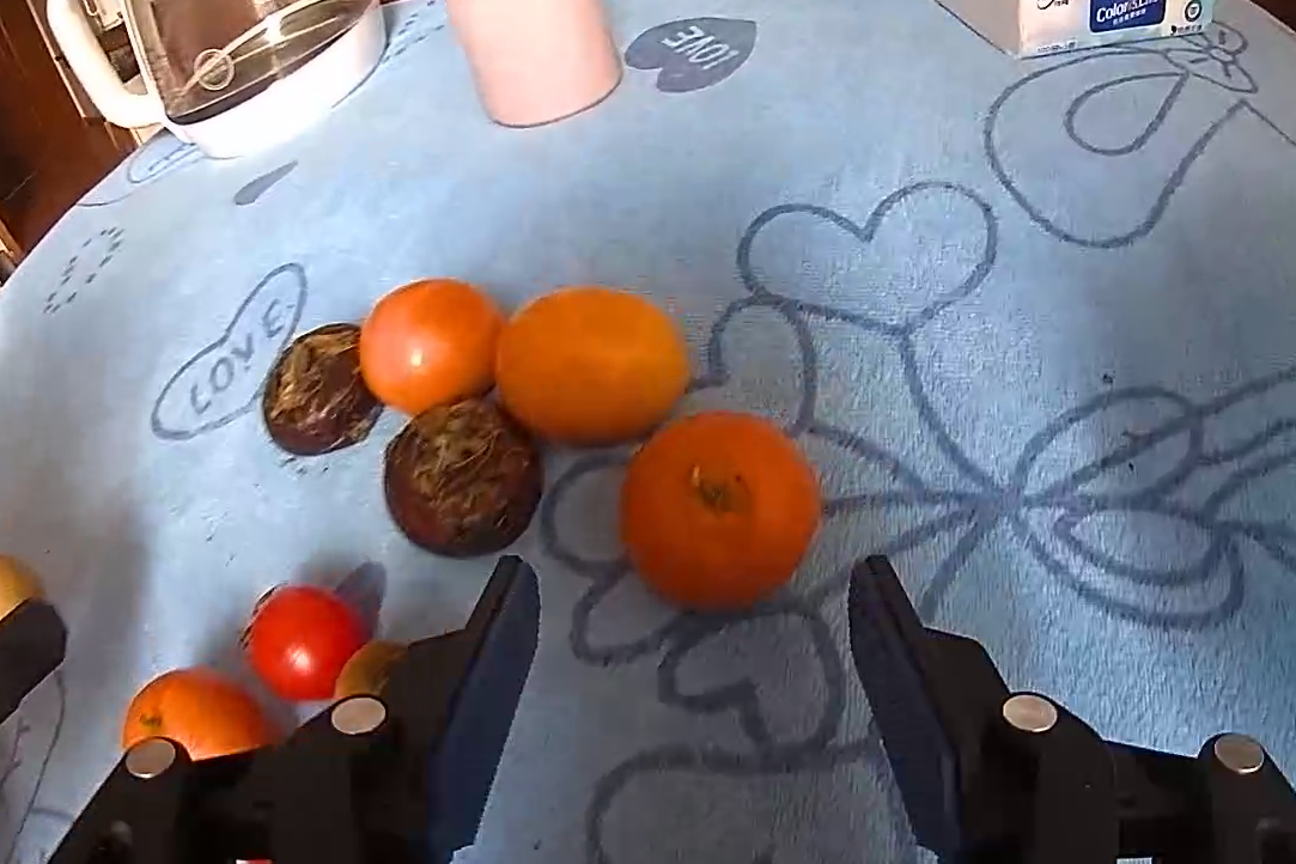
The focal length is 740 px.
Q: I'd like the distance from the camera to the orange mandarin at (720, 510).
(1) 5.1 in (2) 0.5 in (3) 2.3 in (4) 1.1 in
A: 1
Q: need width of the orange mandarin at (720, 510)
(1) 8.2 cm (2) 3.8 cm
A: 2
